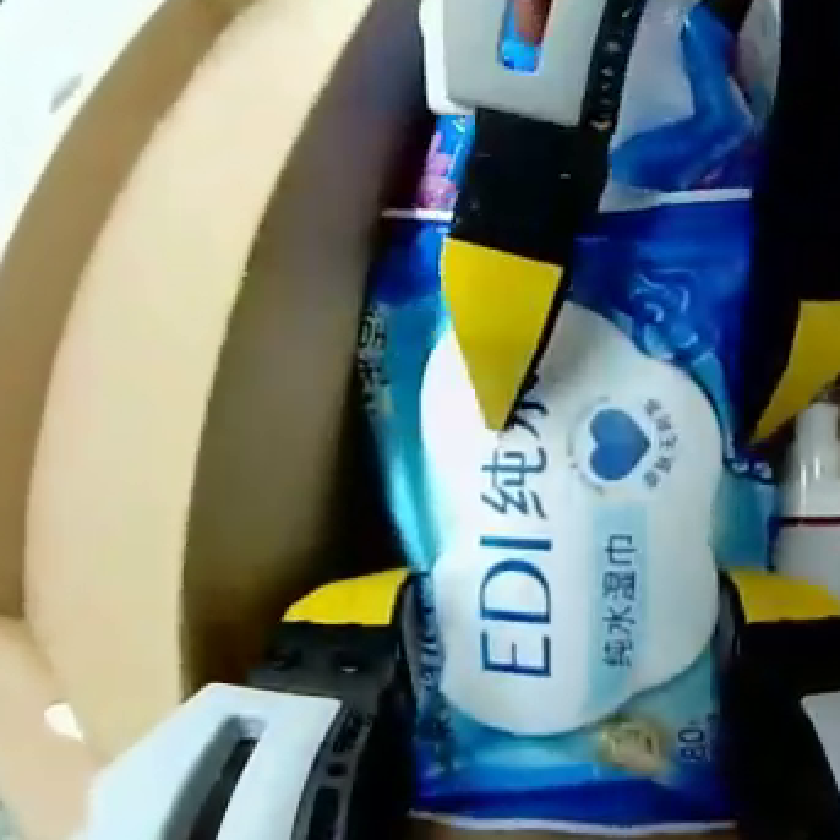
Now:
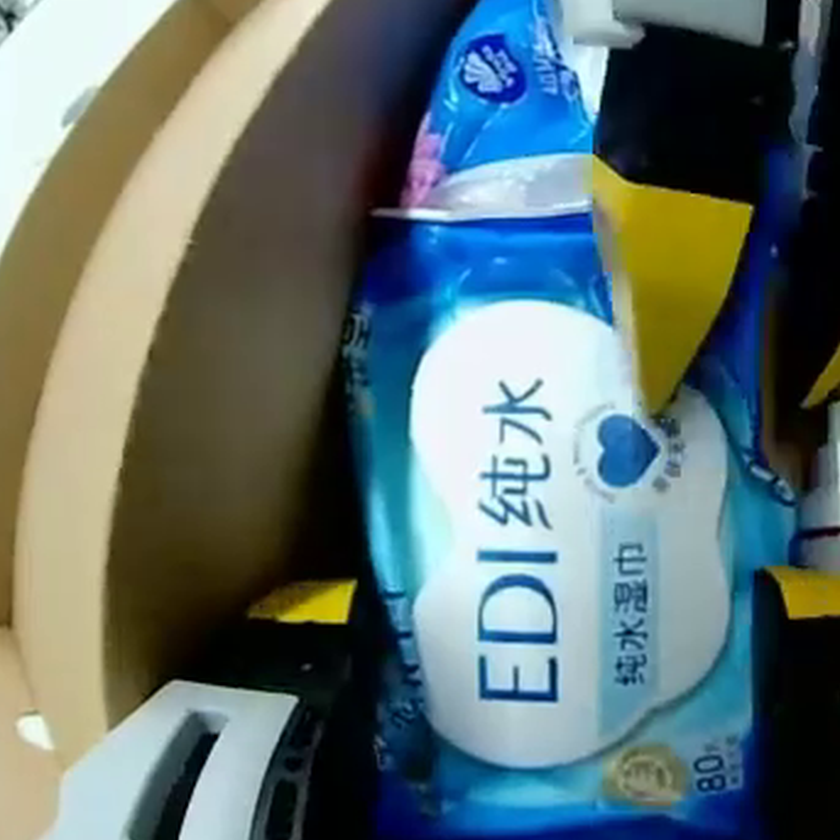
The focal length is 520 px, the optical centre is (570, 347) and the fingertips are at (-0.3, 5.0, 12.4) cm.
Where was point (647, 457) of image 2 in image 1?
[638, 452]
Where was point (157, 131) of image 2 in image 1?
[161, 121]
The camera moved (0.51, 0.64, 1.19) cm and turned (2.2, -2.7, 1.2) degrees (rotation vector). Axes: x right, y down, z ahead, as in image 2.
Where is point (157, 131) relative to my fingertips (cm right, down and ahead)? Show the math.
Match in image 1: (161, 121)
Lens distortion: too large to triangulate
Estimated depth ≈ 15.4 cm
Right of the camera ≈ -17.6 cm
Down from the camera ≈ -9.2 cm
Offset = (right, down, depth) - fingertips = (-17.6, -9.2, 15.4) - (-0.3, 5.0, 12.4) = (-17.3, -14.2, 3.0) cm
Is that point where the fingertips would close? no
